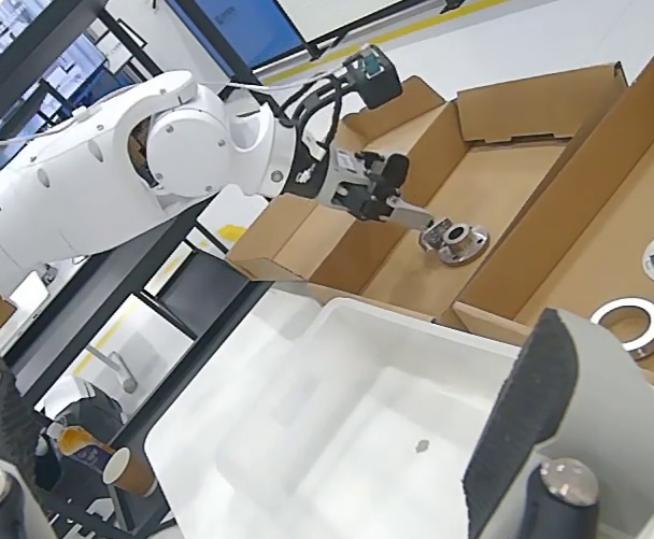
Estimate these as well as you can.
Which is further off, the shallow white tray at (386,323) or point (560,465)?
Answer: the shallow white tray at (386,323)
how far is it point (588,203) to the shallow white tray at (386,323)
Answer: 21.6cm
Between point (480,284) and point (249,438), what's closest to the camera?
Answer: point (480,284)
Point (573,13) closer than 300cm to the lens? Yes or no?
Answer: yes
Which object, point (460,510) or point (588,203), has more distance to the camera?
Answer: point (588,203)
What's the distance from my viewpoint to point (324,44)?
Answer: 350.2cm
